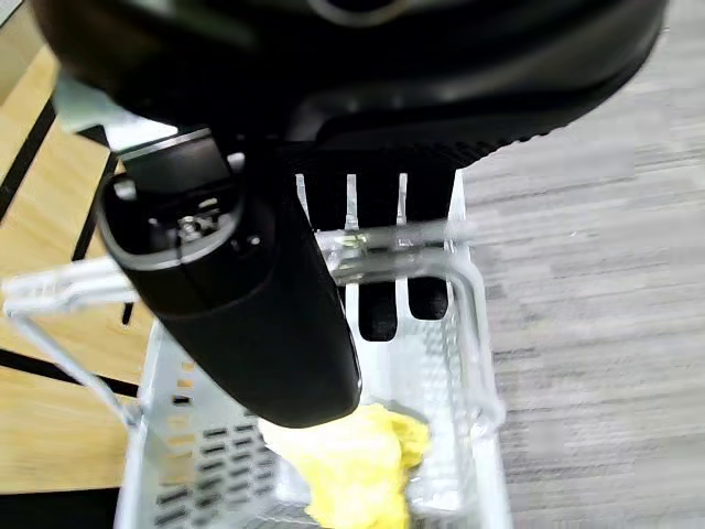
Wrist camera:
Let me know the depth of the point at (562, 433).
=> 52.3 cm
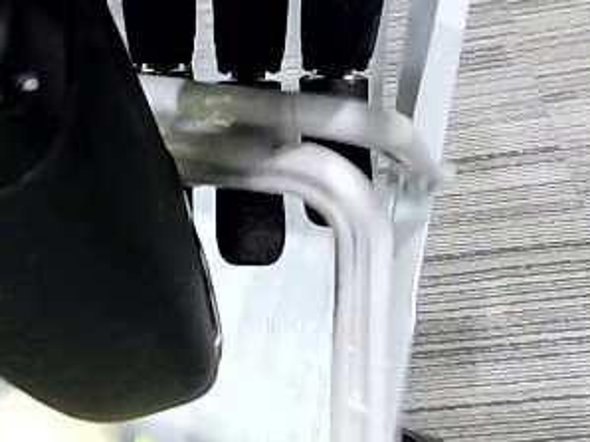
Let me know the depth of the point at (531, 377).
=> 61.4 cm
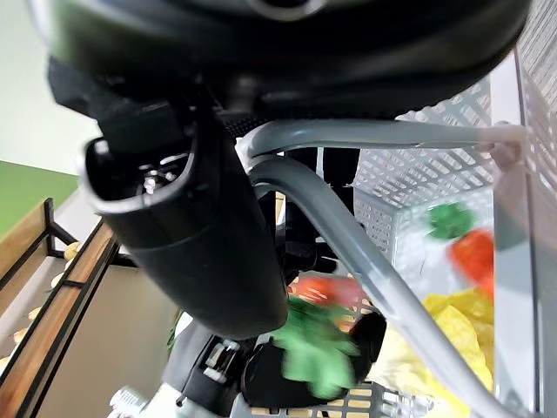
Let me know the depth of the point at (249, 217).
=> 6.3 cm
